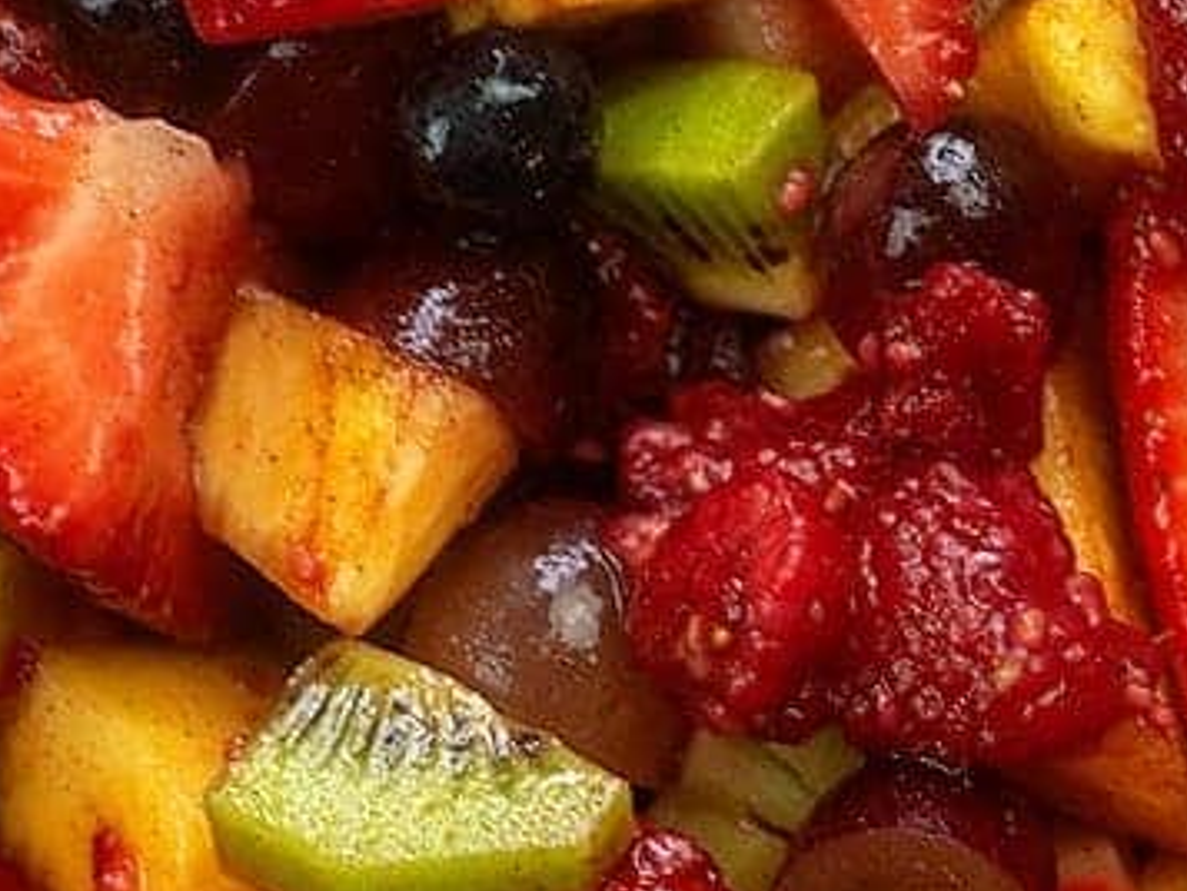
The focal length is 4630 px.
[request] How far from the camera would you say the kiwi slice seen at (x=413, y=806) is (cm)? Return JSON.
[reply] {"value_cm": 24.8}
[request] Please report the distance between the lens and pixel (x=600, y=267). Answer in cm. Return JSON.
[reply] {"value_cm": 26.5}
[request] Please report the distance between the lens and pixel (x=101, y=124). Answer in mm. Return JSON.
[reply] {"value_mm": 254}
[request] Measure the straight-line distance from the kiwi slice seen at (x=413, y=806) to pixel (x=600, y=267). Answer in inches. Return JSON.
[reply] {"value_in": 1.4}
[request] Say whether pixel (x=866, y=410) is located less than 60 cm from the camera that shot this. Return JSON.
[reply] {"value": true}
